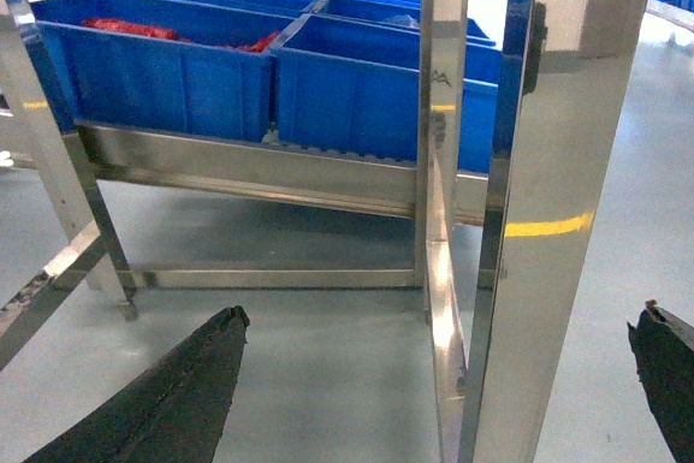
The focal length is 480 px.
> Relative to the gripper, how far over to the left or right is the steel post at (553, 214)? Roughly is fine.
6cm right
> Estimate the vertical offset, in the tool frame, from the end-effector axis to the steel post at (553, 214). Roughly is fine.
3cm down
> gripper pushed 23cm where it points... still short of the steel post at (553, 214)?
no
